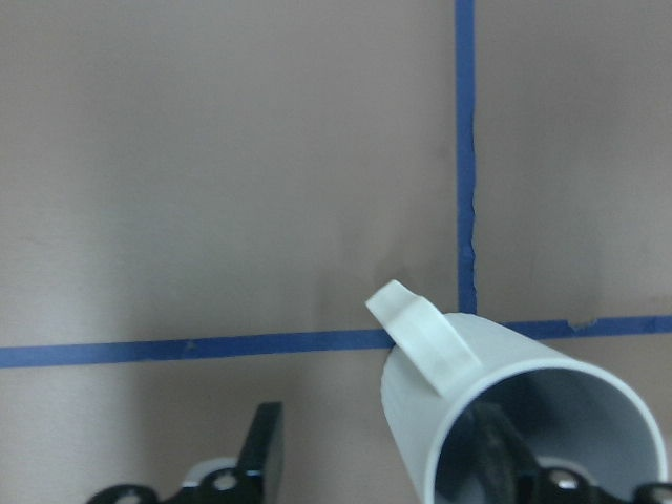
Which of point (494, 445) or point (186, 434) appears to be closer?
point (494, 445)

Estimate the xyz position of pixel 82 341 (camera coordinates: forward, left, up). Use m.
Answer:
(0.233, 0.123, -0.042)

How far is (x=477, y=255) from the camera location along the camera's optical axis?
9.77 inches

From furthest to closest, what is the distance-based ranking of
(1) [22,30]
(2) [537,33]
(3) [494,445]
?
(2) [537,33]
(1) [22,30]
(3) [494,445]

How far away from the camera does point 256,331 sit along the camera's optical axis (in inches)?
9.46

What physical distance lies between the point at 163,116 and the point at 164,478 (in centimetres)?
17.7

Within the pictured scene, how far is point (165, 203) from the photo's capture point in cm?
23.2

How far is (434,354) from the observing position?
0.162 metres

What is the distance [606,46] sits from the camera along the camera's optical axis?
24.6cm

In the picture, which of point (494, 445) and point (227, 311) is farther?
point (227, 311)

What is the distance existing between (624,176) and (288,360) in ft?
0.647

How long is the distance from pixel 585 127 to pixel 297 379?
7.65 inches

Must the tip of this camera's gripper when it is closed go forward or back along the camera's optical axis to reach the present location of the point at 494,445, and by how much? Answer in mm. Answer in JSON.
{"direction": "back", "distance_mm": 30}

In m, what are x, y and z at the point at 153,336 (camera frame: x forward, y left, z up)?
(0.236, 0.090, -0.040)

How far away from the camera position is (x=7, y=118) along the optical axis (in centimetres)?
22.2

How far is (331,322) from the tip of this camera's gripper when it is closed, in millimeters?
88

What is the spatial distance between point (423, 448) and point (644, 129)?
205mm

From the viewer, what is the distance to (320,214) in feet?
0.785

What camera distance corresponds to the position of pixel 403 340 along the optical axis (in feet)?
0.538

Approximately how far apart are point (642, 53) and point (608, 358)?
0.160 metres

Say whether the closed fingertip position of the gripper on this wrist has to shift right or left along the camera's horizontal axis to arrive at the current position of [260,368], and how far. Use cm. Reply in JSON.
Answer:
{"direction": "left", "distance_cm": 5.1}

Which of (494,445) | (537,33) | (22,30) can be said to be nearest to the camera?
(494,445)

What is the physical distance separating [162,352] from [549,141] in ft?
0.721

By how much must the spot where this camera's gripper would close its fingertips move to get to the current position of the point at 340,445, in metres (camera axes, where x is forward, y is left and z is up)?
(0.089, 0.011, -0.041)

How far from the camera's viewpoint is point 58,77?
223 millimetres

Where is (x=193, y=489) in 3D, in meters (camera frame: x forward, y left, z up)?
(0.109, 0.032, -0.053)
